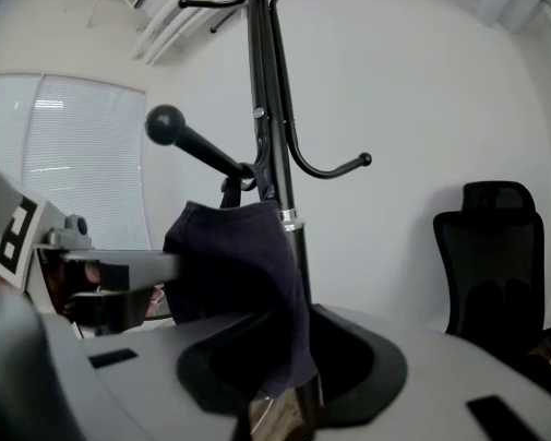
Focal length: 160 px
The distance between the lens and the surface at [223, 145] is 1087 millimeters.
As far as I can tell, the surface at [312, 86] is 726 millimeters from the camera.
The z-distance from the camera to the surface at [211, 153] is 116 millimeters.
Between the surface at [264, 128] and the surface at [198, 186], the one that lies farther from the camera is the surface at [198, 186].
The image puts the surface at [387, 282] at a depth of 681 millimeters.
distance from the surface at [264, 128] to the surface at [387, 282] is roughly 867 millimeters
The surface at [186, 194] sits 1270 millimeters from the camera.
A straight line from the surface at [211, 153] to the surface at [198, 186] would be 1234 millimeters long.
